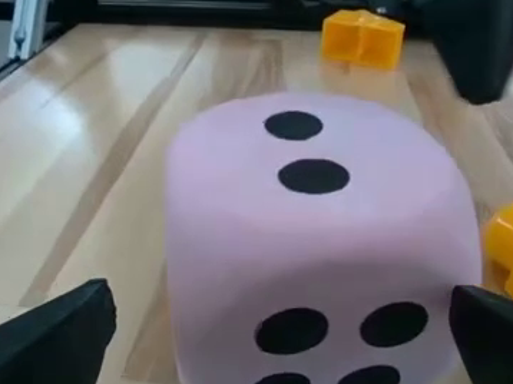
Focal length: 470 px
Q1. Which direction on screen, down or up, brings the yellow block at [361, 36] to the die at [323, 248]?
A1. Down

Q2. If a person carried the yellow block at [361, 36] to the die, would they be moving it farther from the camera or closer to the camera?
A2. Closer

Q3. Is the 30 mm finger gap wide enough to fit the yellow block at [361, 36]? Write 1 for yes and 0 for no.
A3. 0

